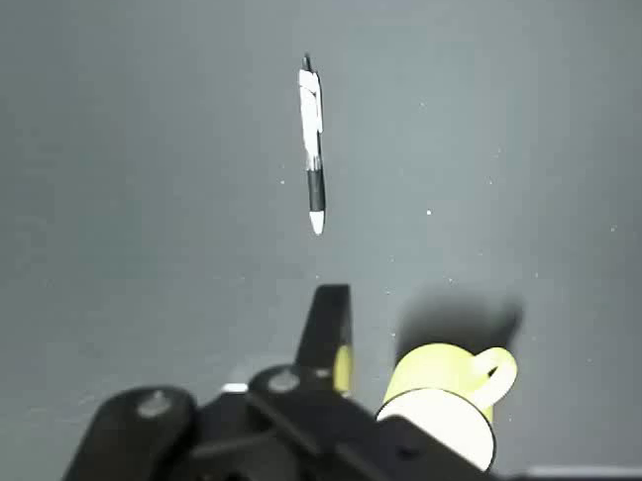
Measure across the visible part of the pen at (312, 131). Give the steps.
Real span ≈ 14.4 cm
Endpoints: (307, 53), (320, 234)
Apparent span = √((320 − 307)² + (234 − 53)²) = 181 px
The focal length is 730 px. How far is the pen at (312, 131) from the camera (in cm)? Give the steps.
Depth = focal length × real span ÷ apparent span = 730 × 14.4 ÷ 181 = 58.1 cm
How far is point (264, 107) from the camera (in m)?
0.570
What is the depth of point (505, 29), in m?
0.528
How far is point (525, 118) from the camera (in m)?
0.547
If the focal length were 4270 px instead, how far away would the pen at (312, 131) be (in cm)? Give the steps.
Depth = focal length × real span ÷ apparent span = 4270 × 14.4 ÷ 181 = 339.7 cm
